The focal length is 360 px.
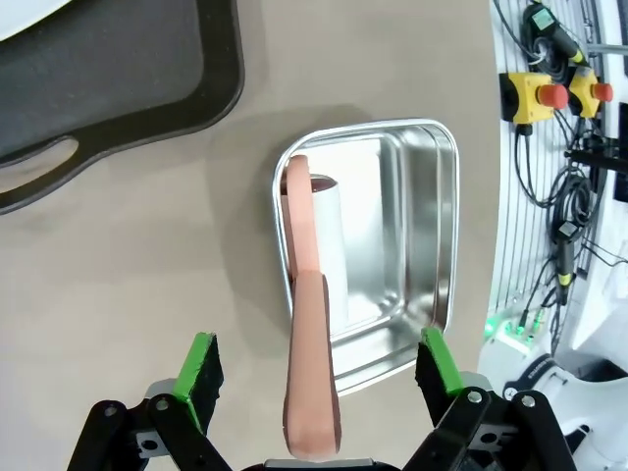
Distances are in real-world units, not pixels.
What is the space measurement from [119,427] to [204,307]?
0.16 meters

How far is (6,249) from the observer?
0.17 meters

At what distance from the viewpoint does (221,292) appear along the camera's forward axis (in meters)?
0.24

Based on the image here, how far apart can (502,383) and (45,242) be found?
70.7cm

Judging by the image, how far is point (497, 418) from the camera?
8.7 centimetres

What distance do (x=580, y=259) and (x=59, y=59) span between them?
102.2 cm

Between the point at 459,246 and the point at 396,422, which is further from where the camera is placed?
the point at 396,422

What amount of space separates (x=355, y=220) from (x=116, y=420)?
21.6 cm

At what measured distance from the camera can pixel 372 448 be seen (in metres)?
0.38

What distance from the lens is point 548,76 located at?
42.4 centimetres

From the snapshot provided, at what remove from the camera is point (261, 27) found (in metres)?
0.20

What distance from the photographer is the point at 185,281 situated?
232mm

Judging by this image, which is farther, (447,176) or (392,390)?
(392,390)

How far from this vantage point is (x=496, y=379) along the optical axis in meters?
0.59

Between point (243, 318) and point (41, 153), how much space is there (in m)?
0.18

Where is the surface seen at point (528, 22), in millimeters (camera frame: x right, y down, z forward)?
(360, -367, 438)

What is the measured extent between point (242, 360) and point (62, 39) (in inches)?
10.40

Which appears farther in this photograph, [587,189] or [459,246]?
[587,189]

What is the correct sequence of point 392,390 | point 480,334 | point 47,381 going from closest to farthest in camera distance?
point 47,381
point 392,390
point 480,334

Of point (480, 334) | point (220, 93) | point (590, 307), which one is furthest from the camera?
point (590, 307)

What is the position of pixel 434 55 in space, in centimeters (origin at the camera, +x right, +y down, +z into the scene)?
(9.8, -15.0, 25.1)

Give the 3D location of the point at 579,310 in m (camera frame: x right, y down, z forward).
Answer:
(0.727, 0.190, 0.771)

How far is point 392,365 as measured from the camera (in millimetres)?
260
